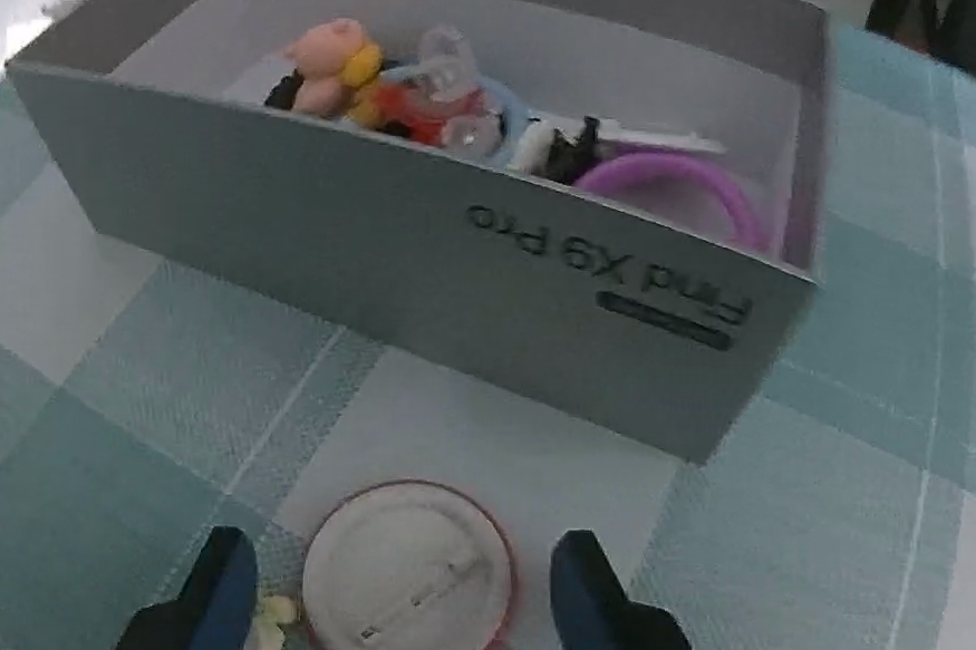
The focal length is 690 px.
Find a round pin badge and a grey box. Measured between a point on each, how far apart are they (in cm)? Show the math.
Round pin badge: pixel (408, 582), depth ≈ 12.9 cm
Grey box: pixel (445, 262), depth ≈ 12.5 cm
Difference across the image ≈ 6.1 cm
Depth difference = 12.9 − 12.5 = 0.4 cm
Distance = √(difference across the image² + depth difference²) = √(6.1² + 0.4²) = 6.1 cm
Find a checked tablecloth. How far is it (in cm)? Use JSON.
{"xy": [122, 440], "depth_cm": 15.4}
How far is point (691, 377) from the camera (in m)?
0.117
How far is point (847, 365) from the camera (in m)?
0.147
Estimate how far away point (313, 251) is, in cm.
14.4
